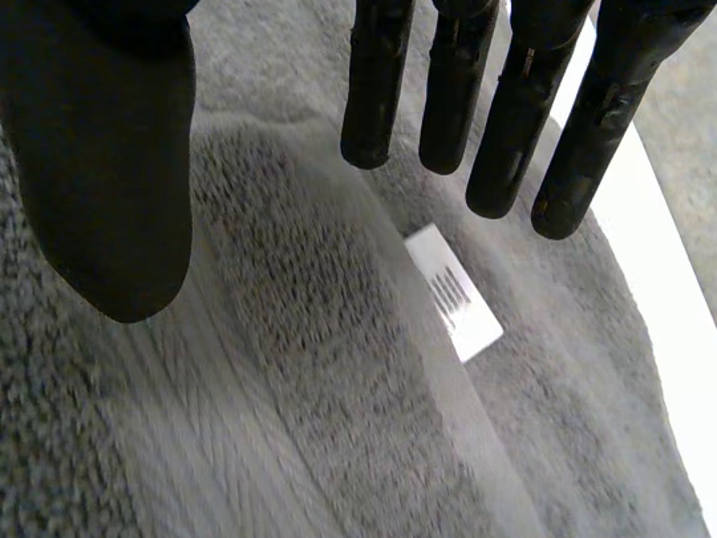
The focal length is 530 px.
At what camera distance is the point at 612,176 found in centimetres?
49.9

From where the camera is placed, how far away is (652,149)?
61.3cm

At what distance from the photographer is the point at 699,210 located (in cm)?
55.3

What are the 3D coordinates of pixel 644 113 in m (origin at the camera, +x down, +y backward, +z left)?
(-0.191, -0.632, -0.352)

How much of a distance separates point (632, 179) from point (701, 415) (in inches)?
9.76

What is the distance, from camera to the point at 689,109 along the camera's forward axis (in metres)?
0.591

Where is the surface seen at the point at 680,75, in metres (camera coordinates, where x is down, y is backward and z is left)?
(-0.232, -0.611, -0.385)

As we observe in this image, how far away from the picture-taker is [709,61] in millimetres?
588

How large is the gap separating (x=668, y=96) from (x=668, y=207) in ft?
0.475

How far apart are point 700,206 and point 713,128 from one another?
0.092 metres

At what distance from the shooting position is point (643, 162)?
590 millimetres

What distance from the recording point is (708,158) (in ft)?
1.839

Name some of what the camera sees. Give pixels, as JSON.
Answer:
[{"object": "small white sewn-in label", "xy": [453, 312]}]

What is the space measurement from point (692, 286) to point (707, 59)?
0.280 metres

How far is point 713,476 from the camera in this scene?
0.373 m
